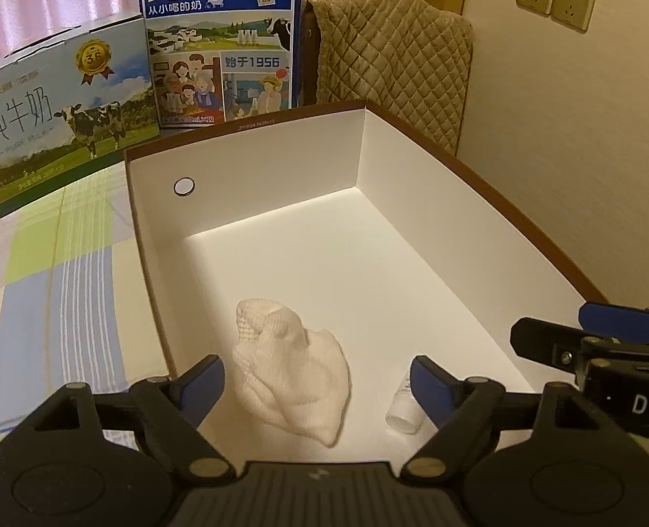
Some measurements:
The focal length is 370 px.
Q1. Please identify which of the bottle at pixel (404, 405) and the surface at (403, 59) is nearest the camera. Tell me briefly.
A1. Going with the bottle at pixel (404, 405).

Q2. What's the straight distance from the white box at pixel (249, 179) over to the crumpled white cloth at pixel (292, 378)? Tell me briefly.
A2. Approximately 20.6 centimetres.

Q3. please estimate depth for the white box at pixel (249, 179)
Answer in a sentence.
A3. It's 35.3 centimetres away.

